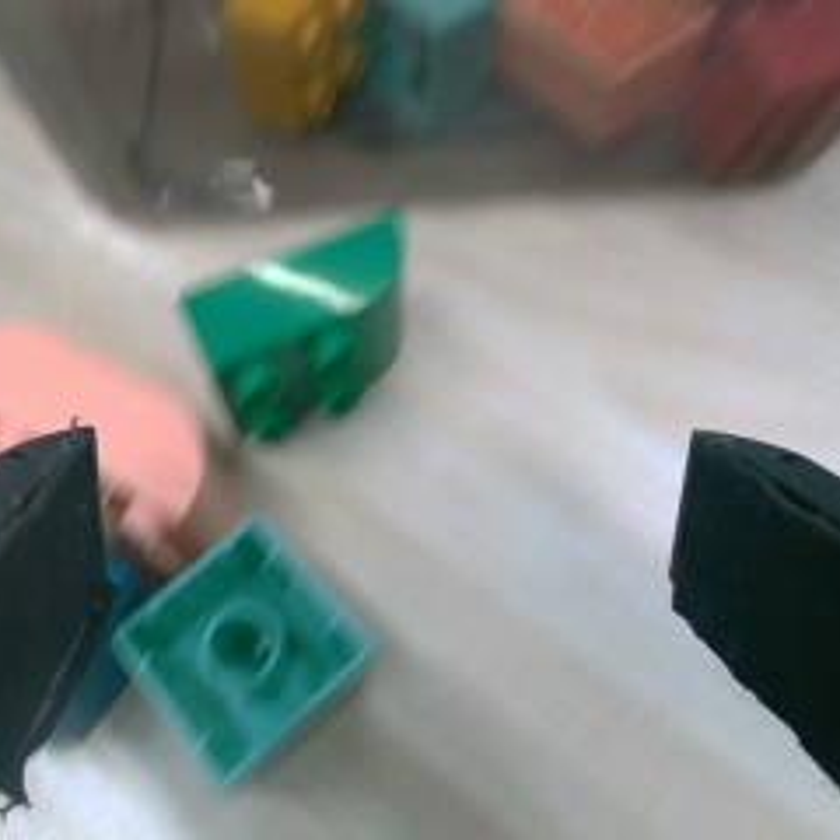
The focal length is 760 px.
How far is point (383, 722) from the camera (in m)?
0.14
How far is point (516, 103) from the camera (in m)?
0.16
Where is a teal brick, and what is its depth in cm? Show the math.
Location: (246, 670)
Edges: (166, 716), (323, 581)
Size in the image = sqrt((323 - 166)**2 + (716 - 581)**2) = 207 px
Physical size ~ 3.3 cm
Distance = focal length * physical size / size in the image = 760 * 3.3 / 207 = 12.1 cm
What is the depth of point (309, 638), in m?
0.13
